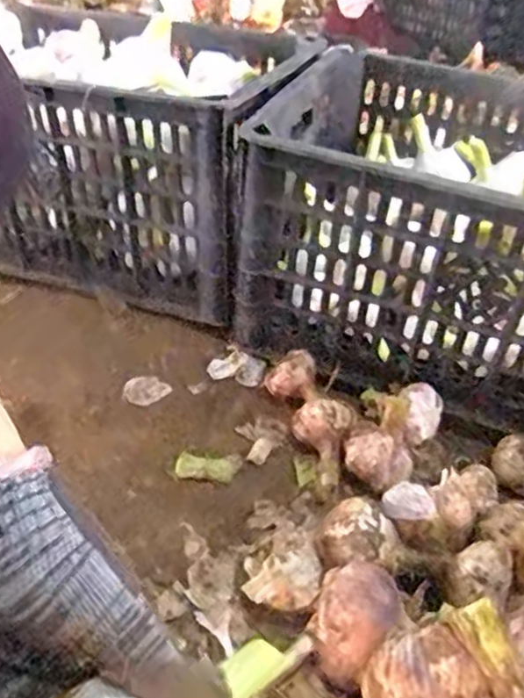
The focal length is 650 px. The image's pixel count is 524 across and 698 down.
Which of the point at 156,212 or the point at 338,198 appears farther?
the point at 156,212

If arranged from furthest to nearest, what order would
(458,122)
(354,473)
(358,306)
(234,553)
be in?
(458,122)
(358,306)
(354,473)
(234,553)

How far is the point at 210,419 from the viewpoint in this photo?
582 mm

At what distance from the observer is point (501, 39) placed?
54.11 inches

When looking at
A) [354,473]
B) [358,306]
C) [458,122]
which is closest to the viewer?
[354,473]

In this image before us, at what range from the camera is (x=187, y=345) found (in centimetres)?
64.0

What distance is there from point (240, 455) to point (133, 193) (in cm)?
26.5

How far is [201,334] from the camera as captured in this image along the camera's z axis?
649 millimetres

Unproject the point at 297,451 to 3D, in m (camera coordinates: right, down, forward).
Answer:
(0.031, 0.089, 0.565)

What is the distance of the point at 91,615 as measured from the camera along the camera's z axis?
214 mm

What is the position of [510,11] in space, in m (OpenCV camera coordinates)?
(0.515, -0.699, 1.349)

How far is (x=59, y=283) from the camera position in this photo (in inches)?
27.75

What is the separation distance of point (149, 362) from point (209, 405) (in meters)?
0.082

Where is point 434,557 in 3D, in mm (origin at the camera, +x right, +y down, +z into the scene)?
(120, 145, 452)

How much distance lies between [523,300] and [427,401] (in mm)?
115

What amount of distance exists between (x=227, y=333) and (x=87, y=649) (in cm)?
44.5

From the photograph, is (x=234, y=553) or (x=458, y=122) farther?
(x=458, y=122)

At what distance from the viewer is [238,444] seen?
56.6 cm

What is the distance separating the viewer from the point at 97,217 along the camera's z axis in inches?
25.50

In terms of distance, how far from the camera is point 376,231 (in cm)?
53.2

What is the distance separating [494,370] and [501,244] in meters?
0.133

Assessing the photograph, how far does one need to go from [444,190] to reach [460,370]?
19.0 centimetres

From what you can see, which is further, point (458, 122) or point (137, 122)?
point (458, 122)
